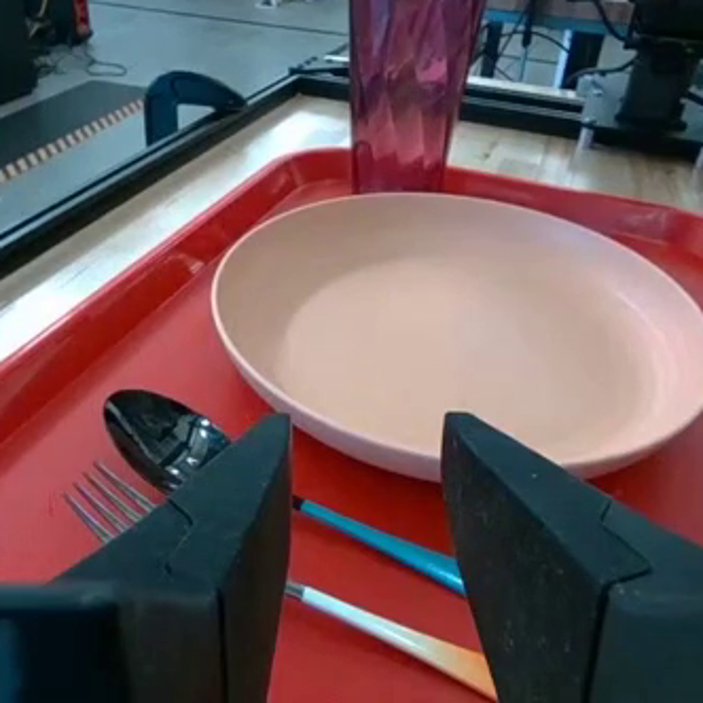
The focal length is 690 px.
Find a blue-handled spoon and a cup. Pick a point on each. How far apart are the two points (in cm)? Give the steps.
Blue-handled spoon: pixel (161, 458), depth ≈ 26.3 cm
Cup: pixel (416, 7), depth ≈ 40.3 cm
Gap in the image plane ≈ 26.7 cm
Depth gap = 40.3 - 26.3 = 14.0 cm
Straight-line distance = √(gap in the image plane² + depth gap²) = √(26.7² + 14.0²) = 30.1 cm
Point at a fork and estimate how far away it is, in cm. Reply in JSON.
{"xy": [119, 502], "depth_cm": 27.7}
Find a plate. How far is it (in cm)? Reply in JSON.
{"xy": [416, 308], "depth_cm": 39.6}
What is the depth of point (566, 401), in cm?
33.3
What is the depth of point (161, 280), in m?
0.402
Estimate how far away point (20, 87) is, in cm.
337.4
